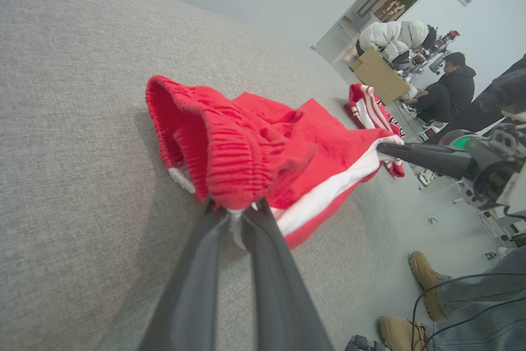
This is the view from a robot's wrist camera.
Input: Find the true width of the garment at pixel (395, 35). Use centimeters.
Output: 40.4 centimeters
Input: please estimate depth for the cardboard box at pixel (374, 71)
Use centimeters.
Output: 247.1 centimeters
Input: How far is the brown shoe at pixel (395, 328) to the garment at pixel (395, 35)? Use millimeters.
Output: 3021 millimeters
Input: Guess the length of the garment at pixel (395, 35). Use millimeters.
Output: 679 millimeters
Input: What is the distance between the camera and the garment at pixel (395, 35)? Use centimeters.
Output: 256.8 centimeters
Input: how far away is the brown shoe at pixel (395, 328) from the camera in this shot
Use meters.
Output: 0.667 meters
